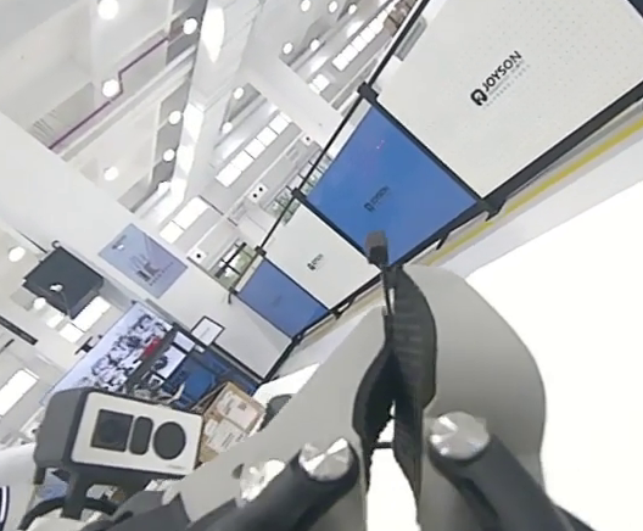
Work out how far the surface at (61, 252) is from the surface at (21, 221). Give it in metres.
0.45 metres.
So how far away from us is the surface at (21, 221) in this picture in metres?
5.53 metres.
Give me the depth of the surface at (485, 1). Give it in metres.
2.44 metres.
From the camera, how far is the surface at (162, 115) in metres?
7.64 metres.
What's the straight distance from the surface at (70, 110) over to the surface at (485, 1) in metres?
5.94 metres.
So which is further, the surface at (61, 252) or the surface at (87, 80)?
The surface at (87, 80).
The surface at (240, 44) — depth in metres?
7.37 metres.
